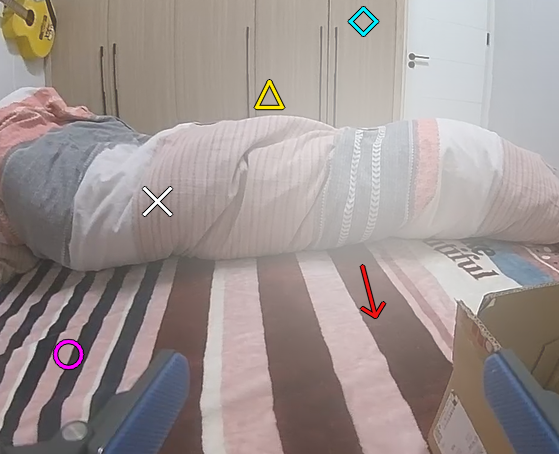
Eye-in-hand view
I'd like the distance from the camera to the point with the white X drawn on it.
Maybe 57.6 cm.
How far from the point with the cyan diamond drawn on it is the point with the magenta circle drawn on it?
About 212.0 cm, straight-line.
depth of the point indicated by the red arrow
About 48.0 cm from the camera.
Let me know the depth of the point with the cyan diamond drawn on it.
187.8 cm or so.
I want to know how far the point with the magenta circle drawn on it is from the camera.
About 45.3 cm from the camera.
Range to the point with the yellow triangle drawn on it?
About 202.1 cm.
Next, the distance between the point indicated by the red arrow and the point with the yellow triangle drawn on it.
Close to 178.1 cm.
